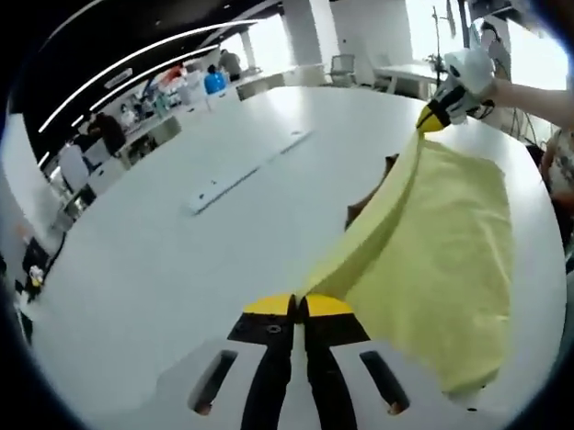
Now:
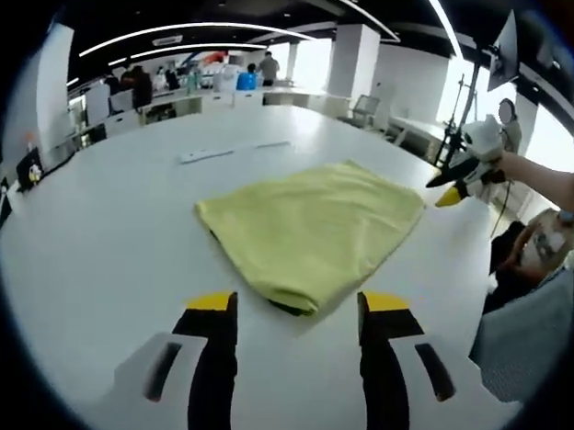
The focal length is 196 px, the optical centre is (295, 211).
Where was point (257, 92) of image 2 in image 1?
[229, 89]
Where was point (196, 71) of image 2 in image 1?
[159, 94]
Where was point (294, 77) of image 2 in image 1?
[257, 63]
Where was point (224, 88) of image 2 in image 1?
[195, 98]
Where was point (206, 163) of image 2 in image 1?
[231, 205]
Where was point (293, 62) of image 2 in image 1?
[250, 48]
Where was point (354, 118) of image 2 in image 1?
[335, 82]
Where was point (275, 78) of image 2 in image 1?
[240, 70]
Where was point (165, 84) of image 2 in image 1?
[134, 119]
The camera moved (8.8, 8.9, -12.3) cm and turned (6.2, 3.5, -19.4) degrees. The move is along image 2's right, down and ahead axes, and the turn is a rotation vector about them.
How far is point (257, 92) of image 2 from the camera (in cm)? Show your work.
In image 1: (229, 89)
Lens distortion: too large to triangulate
Estimated depth ≈ 213.4 cm
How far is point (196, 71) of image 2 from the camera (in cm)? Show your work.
In image 1: (159, 94)
Lens distortion: too large to triangulate
Estimated depth ≈ 415.5 cm
